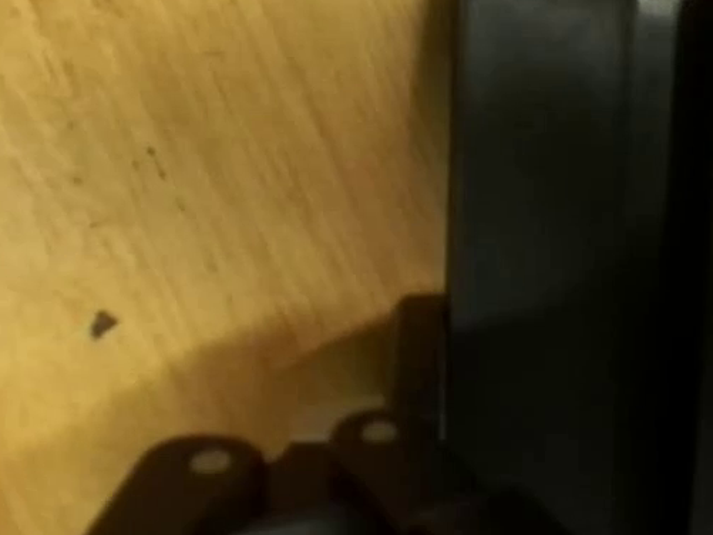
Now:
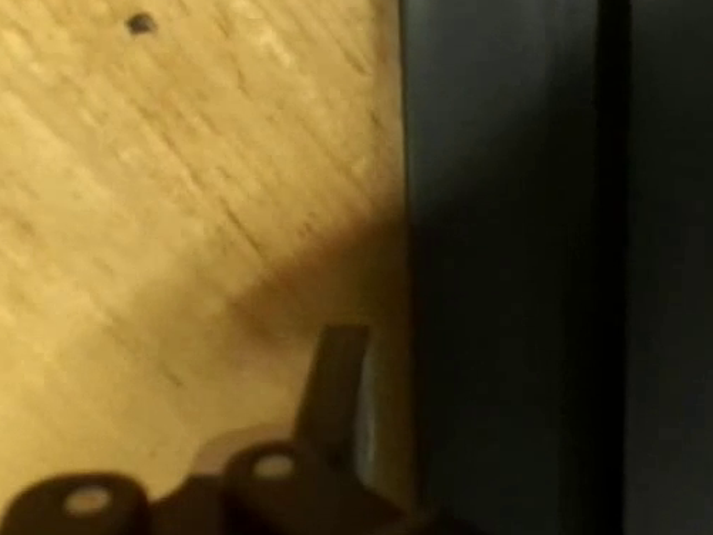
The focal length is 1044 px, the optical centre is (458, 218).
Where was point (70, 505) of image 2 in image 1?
on the gripper
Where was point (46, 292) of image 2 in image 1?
out of view
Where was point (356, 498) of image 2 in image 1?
on the gripper
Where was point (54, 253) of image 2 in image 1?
out of view
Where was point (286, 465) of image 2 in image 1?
on the gripper
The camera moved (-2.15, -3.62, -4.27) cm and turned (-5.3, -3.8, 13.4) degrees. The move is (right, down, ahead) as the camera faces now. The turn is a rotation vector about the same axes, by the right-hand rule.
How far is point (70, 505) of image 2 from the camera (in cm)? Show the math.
In image 1: it moves with the camera, so can't triangulate
Depth by eye ≈ 10.4 cm
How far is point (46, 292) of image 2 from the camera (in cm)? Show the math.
In image 1: out of view, so can't triangulate
Depth by eye ≈ 18.8 cm
